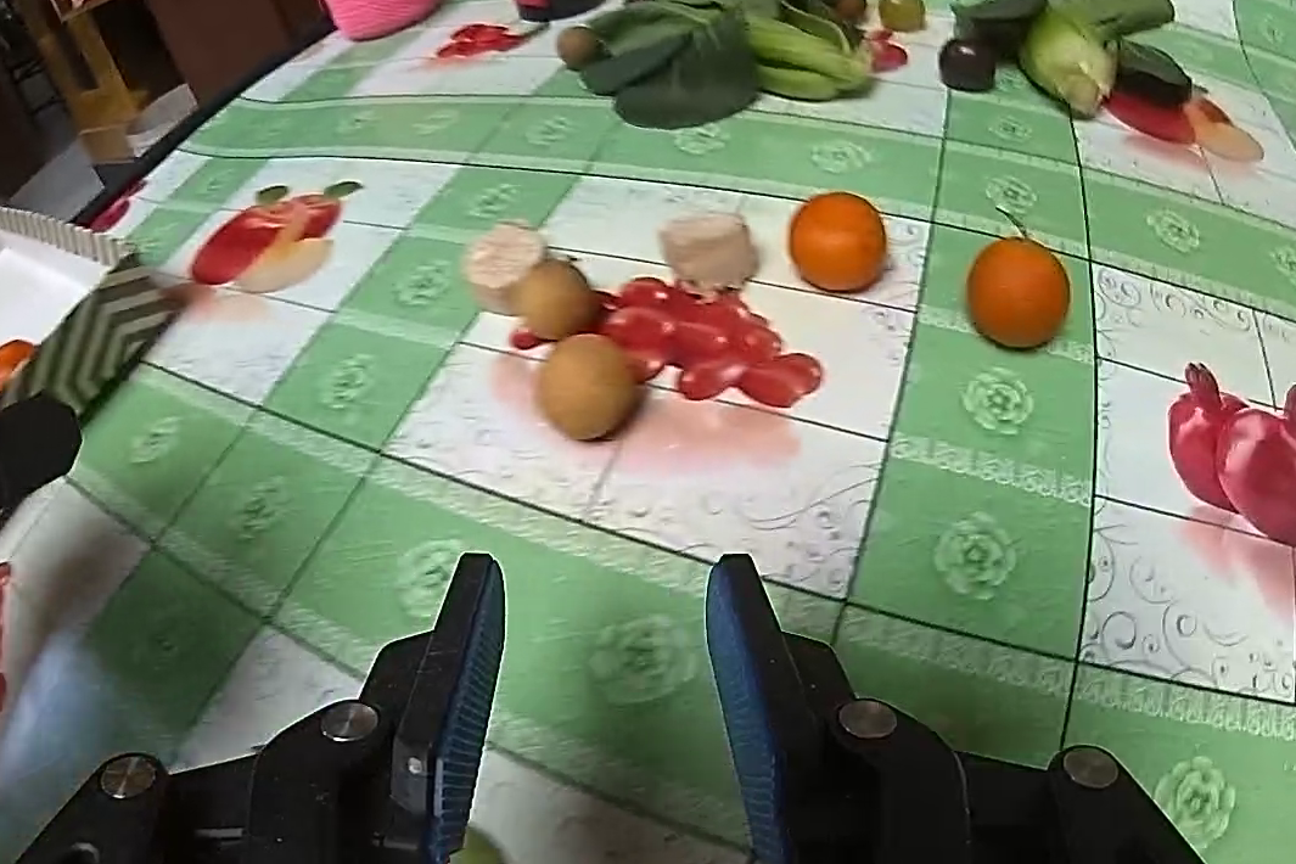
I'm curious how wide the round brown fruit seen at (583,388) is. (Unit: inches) 1.0 inches
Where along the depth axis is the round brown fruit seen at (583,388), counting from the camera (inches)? 7.5 inches
